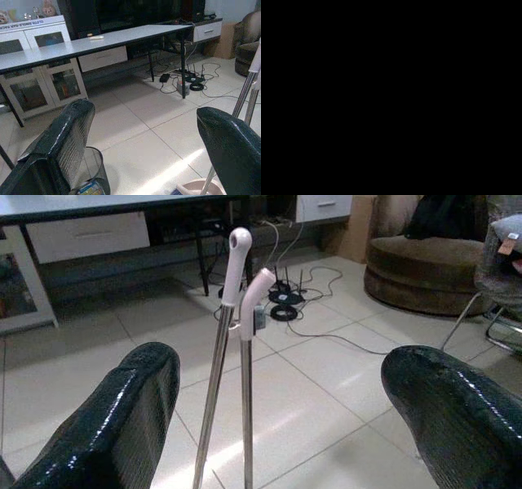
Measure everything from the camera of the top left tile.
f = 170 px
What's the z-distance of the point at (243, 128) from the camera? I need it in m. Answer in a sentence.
Seen from the camera, the point at (243, 128) lies at a depth of 0.07 m.

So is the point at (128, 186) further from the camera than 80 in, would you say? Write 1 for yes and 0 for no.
0

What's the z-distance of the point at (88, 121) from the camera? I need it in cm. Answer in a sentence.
The distance between the lens and the point at (88, 121) is 9 cm.

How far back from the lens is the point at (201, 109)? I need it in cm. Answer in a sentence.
The estimated depth of the point at (201, 109) from the camera is 11 cm.

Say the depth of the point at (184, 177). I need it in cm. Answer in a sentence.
The point at (184, 177) appears at a camera distance of 92 cm.

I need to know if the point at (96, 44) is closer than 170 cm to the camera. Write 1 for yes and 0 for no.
1

